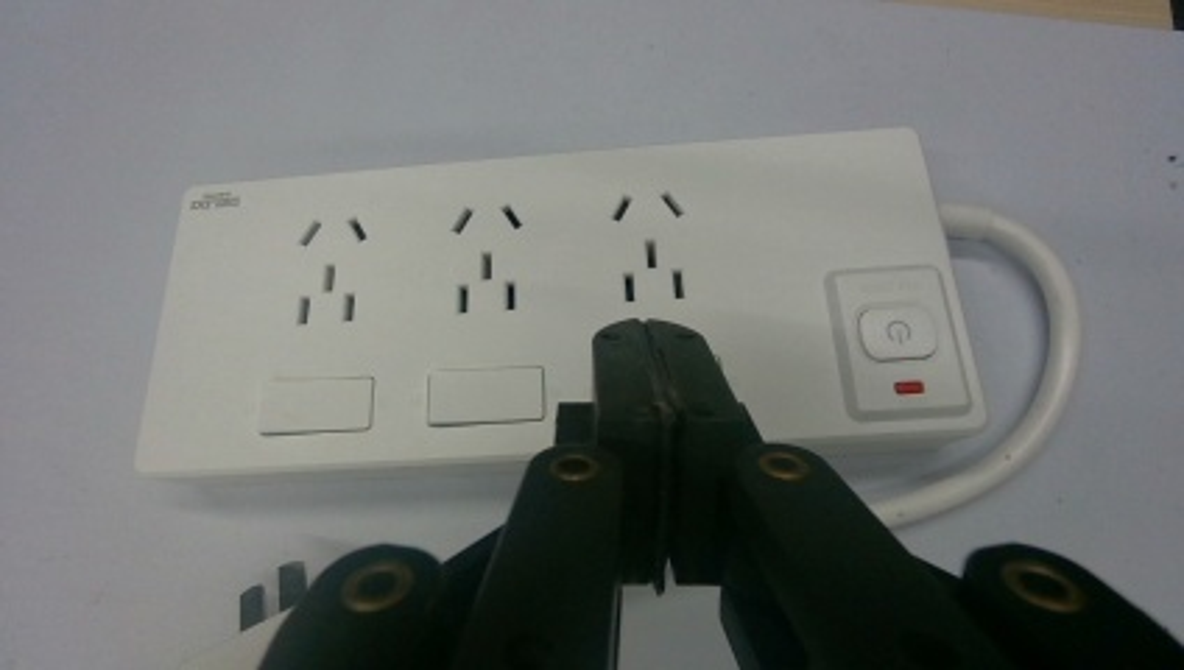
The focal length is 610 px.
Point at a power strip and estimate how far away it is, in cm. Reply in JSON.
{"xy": [392, 300], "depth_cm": 16.3}
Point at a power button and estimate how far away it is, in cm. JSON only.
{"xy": [897, 333], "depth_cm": 14.8}
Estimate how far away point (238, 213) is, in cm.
17.5
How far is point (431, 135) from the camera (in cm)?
20.8
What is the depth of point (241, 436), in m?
0.15
